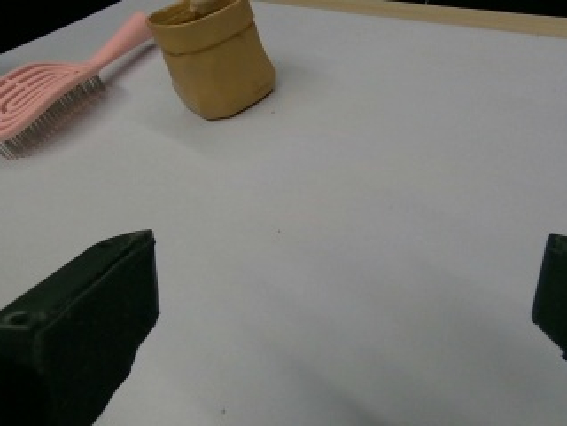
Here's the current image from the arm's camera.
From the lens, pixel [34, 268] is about 25 cm away.
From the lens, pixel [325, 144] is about 27 cm away.
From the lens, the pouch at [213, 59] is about 28 cm away.
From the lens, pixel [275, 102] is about 32 cm away.
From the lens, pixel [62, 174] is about 31 cm away.
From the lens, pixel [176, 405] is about 17 cm away.
